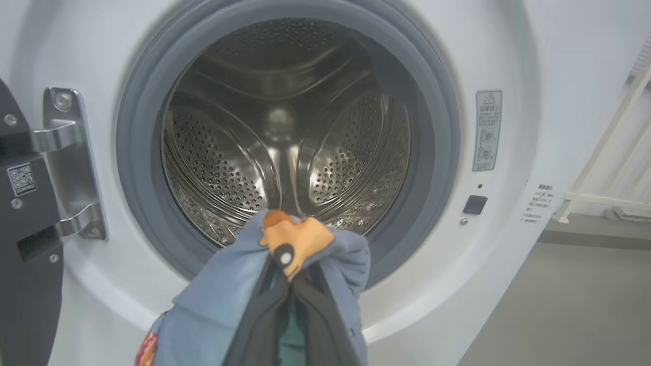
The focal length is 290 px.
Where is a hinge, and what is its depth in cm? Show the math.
Position in the image: (60, 142)
Endpoints: (50, 87), (77, 233)
Apparent size = √((77 - 50)² + (233 - 87)²) = 148 px
True size ≈ 11.3 cm
Depth = focal length × true size / apparent size = 290 × 11.3 / 148 = 22.1 cm
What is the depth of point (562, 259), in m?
1.10
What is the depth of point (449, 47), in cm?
22.5
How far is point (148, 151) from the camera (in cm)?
23.4
